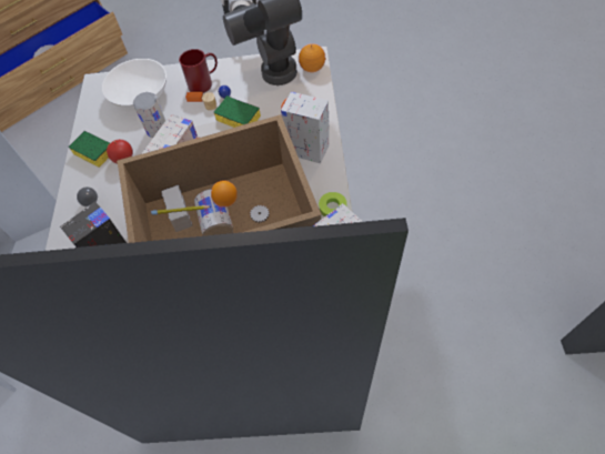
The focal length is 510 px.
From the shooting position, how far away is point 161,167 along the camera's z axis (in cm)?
119.5

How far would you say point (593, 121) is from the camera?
2.515m

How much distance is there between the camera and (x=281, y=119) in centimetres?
118.9

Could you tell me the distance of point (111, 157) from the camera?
1320 mm

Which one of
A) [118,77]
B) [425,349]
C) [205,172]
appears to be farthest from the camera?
[425,349]

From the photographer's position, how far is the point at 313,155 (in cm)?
131.0

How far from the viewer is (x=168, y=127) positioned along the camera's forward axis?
52.51 inches

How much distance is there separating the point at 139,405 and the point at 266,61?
3.313ft

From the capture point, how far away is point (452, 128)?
2542 mm

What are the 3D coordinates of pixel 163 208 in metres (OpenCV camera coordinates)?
(-0.358, -0.049, 1.277)

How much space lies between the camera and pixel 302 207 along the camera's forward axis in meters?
1.195

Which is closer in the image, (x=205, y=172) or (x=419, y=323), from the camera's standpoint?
(x=205, y=172)

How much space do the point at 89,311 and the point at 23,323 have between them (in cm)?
12.8

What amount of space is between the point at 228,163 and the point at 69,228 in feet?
1.335

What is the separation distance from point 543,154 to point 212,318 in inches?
81.83

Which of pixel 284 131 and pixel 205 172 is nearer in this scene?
pixel 284 131

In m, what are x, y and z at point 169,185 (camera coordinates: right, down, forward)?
(-0.340, -0.105, 1.260)
